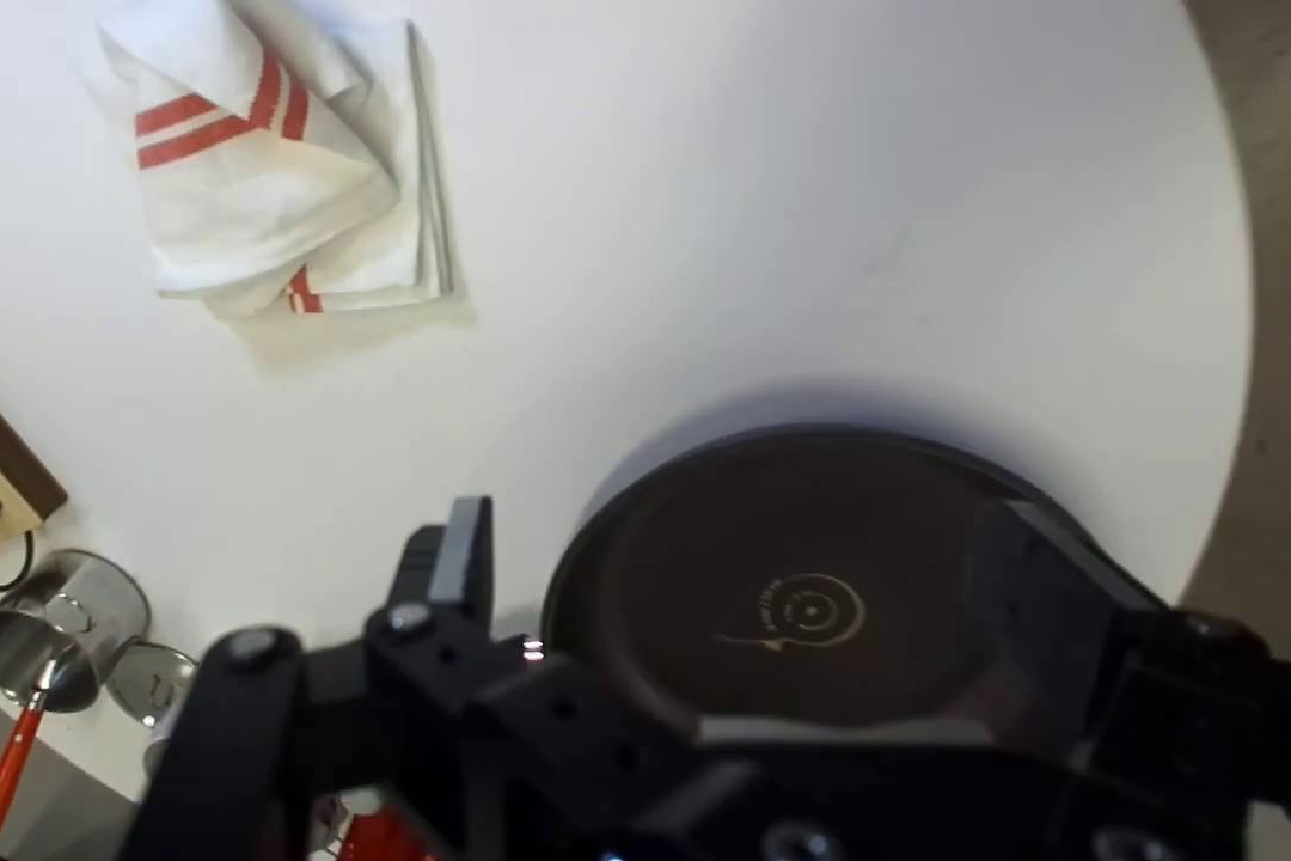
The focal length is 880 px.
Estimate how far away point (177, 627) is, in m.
0.640
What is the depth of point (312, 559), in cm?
58.7
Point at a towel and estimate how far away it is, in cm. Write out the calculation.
Position in the image: (268, 109)
Endpoints: (136, 165), (434, 137)
Apparent size = √((434 − 136)² + (165 − 137)²) = 299 px
Real size ≈ 14.1 cm
Depth = focal length × real size / apparent size = 880 × 14.1 / 299 = 41.5 cm
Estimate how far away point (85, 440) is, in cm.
57.0
